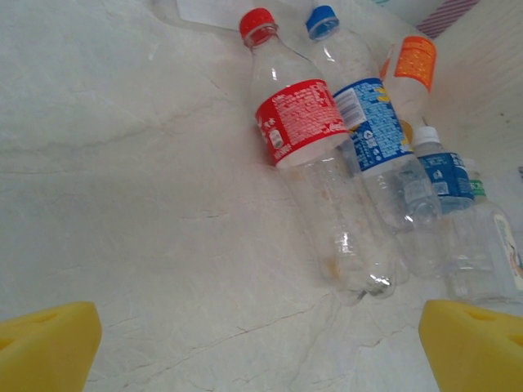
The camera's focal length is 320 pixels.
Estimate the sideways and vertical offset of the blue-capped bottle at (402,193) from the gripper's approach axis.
12.2cm to the right and 4.3cm down.
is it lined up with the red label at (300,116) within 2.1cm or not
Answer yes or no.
No.
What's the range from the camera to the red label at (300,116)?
Roughly 22.7cm.
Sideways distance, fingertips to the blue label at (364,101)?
9.3cm to the right.
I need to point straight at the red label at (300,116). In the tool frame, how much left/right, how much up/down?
3.0cm to the right and 2.4cm up.
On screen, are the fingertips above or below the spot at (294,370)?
Above.
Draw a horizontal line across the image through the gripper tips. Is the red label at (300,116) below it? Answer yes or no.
No.
